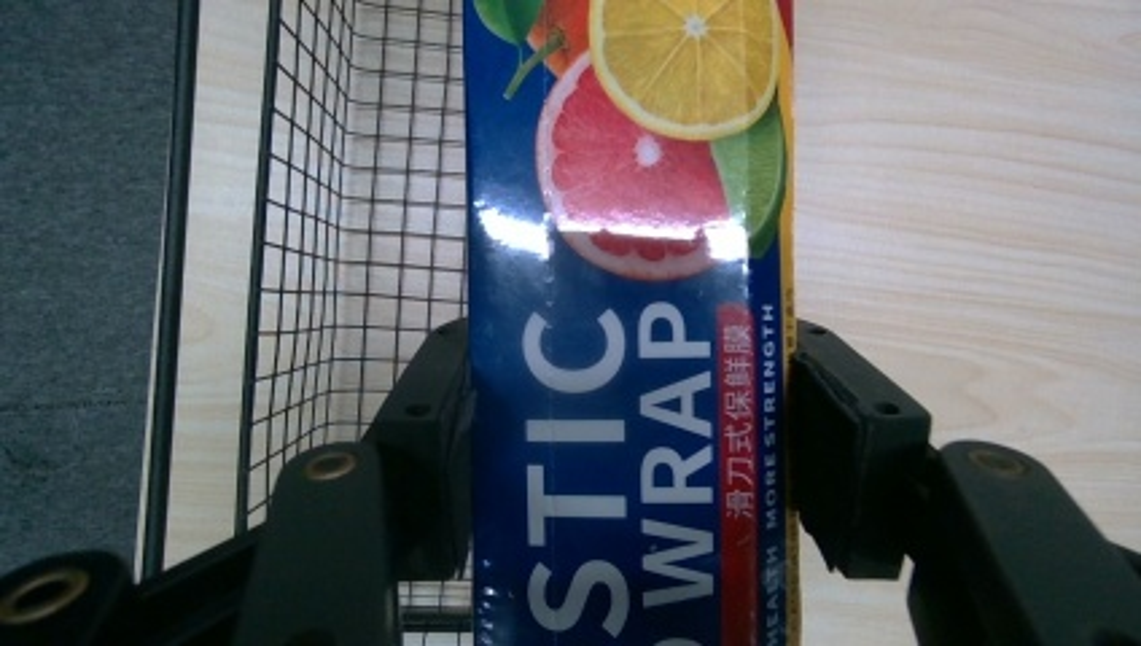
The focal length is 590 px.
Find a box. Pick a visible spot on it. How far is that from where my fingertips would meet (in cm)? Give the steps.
Where the fingertips would meet: at (620, 362), depth ≈ 11.4 cm
Box: at (628, 90), depth ≈ 8.4 cm
Ahead = object depth − fingertip depth = 8.4 − 11.4 = -3.0 cm
Right of the fingertips ≈ -0.1 cm
Down from the fingertips ≈ -4.1 cm
Total distance = √(ahead² + right² + down²) = √((-3.0)² + (-0.1)² + (-4.1)²) = 5.1 cm
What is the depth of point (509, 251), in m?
0.084
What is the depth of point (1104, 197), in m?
0.274
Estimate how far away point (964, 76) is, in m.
0.264
